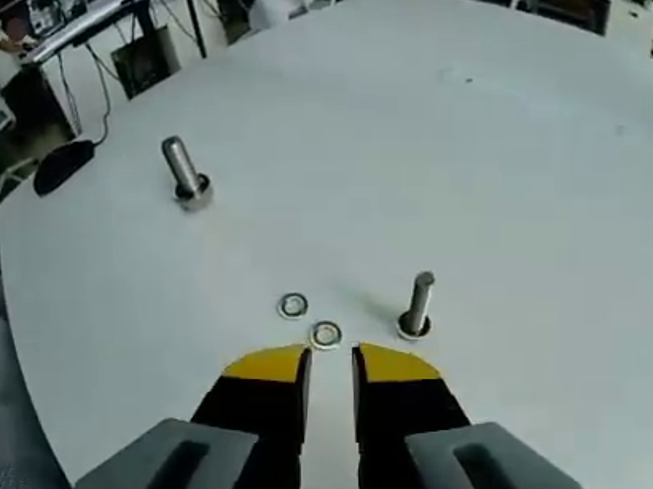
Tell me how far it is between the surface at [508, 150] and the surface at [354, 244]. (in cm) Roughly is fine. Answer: Looks like 19 centimetres.
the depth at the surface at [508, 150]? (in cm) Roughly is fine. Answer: I'd say 29 centimetres.
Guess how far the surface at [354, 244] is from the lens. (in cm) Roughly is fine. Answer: Somewhere near 24 centimetres.
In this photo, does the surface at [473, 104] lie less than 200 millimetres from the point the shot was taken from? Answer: No
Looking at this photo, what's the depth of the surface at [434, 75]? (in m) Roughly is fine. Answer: Maybe 0.39 metres.
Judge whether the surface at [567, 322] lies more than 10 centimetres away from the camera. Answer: Yes
